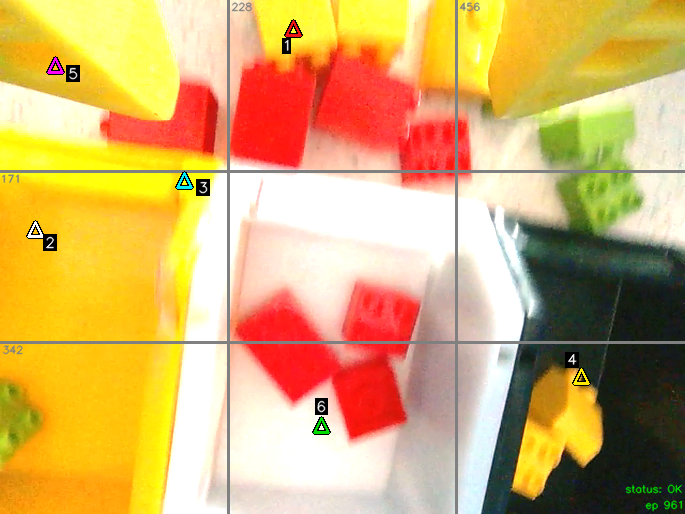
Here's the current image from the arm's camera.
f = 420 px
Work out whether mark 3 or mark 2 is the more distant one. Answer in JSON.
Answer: {"answer": "mark 2"}
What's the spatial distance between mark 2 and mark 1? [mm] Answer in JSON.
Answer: {"answer_mm": 153}
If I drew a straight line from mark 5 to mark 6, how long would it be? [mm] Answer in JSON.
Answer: {"answer_mm": 208}
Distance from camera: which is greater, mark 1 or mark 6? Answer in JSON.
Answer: {"answer": "mark 6"}
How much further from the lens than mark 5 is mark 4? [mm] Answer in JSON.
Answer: {"answer_mm": 181}
